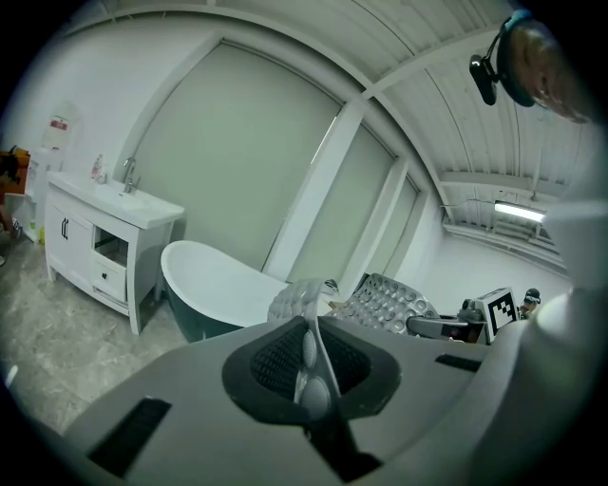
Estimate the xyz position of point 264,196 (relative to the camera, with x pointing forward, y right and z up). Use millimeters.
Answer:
(1207, -349, 423)

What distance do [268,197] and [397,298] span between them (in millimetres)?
1214

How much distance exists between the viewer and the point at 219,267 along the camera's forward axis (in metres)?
0.975

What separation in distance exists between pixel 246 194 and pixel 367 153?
1.457 meters

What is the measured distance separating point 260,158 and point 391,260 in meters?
2.298

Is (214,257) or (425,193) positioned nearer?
(214,257)

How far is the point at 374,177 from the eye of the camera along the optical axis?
1.601m

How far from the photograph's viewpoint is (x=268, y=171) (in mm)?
1159

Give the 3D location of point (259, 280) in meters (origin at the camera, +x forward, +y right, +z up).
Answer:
(1.142, -0.368, -0.297)

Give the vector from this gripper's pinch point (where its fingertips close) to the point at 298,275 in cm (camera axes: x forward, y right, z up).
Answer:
(143.7, -6.7, -28.7)

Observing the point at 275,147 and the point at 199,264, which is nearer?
the point at 199,264

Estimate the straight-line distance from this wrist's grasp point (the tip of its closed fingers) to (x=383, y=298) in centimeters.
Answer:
25.1

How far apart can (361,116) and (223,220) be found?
5.755 ft

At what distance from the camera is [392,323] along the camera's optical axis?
233 millimetres

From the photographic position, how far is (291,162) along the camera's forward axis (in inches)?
47.59

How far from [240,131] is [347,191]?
1.202m

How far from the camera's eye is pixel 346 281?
67.86 inches

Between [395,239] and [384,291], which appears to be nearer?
[384,291]

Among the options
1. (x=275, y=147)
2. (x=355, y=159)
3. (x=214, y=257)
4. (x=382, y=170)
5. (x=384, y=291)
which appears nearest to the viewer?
(x=384, y=291)

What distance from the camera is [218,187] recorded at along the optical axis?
1040mm

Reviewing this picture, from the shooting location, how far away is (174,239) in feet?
3.237

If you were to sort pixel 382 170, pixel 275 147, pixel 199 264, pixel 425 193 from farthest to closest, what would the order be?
pixel 425 193 → pixel 382 170 → pixel 275 147 → pixel 199 264

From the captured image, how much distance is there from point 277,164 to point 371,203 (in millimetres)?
1218

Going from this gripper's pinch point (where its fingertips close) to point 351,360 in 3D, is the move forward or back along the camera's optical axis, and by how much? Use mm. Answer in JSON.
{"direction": "back", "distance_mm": 41}

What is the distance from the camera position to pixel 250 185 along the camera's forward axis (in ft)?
3.724

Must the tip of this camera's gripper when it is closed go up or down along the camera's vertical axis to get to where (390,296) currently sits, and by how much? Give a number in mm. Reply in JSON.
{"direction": "down", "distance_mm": 59}

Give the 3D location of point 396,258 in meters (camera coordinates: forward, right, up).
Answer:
(2.066, 1.482, -0.224)
